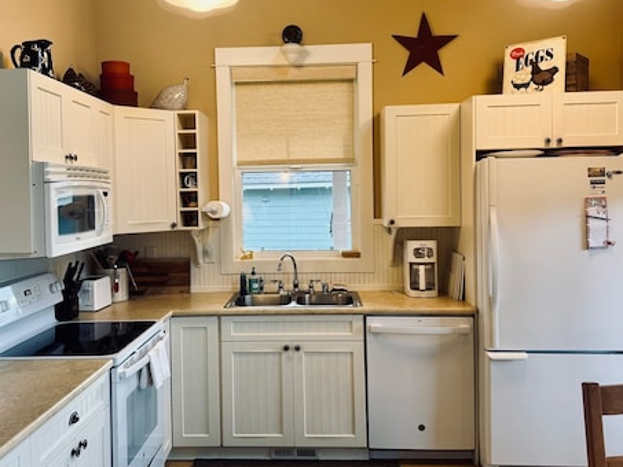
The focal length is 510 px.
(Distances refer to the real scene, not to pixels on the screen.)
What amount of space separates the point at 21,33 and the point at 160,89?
1.04 metres

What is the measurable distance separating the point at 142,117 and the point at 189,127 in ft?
1.03

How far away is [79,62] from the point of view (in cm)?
314

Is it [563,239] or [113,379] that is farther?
[563,239]

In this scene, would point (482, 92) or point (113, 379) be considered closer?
point (113, 379)

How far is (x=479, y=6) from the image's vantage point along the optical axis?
3.38m

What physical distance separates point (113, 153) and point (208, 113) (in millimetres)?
766

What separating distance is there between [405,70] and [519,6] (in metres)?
0.85

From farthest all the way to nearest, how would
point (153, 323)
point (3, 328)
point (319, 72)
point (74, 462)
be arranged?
point (319, 72), point (153, 323), point (3, 328), point (74, 462)

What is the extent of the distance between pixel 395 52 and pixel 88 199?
218 centimetres

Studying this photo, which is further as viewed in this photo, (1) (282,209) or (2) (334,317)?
(1) (282,209)

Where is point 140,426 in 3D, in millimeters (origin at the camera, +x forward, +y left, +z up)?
(2436, 808, -908)

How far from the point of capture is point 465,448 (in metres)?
3.02

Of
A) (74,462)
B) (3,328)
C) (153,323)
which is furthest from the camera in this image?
(153,323)

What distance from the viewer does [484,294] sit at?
2851mm

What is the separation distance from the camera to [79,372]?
193 cm

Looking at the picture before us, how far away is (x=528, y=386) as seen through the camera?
2.82 meters

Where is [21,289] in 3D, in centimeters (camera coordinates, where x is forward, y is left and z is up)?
(234, 135, -26)

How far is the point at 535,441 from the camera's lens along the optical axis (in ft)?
9.35

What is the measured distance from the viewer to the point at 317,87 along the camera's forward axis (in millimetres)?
3450

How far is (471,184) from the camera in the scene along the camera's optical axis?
2.93 meters

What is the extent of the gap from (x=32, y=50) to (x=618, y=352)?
3.25 metres

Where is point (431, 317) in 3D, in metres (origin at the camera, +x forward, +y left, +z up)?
(2.96, -0.67, -0.47)
